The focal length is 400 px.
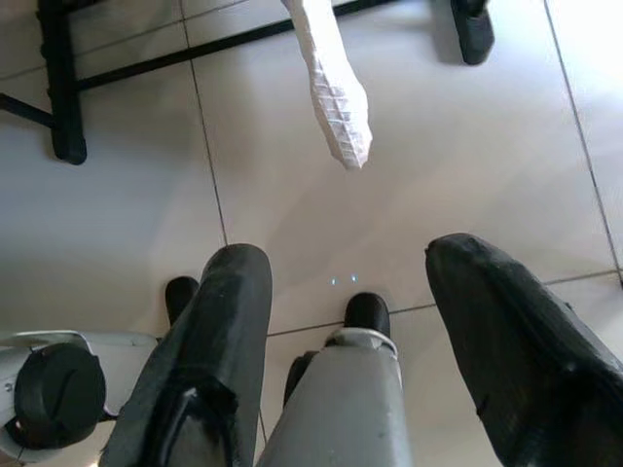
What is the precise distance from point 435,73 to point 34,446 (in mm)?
636

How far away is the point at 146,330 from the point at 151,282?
8.2cm

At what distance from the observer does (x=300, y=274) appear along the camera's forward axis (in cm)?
62.1

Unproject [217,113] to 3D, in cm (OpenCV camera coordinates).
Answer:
(-15.2, -18.8, 65.3)

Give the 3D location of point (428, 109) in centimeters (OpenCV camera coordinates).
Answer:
(17.7, -17.6, 59.0)

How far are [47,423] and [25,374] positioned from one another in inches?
1.69

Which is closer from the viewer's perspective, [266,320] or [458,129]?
[266,320]

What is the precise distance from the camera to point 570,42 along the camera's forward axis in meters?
0.562

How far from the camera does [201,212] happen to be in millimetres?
656

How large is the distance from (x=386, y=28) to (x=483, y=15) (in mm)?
136

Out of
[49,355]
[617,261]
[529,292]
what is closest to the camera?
[529,292]

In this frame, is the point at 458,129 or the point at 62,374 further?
the point at 458,129

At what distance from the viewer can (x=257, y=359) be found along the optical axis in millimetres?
73

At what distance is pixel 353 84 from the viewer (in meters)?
0.296

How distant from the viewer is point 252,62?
25.05 inches

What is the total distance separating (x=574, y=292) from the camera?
0.559 m

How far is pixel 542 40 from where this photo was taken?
1.862 feet

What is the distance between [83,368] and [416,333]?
17.02 inches

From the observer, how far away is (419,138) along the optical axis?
592 mm

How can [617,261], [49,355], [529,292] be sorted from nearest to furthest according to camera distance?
[529,292] < [49,355] < [617,261]

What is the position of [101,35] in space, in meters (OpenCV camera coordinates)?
(-0.376, -0.347, 0.716)

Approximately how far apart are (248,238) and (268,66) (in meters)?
0.276
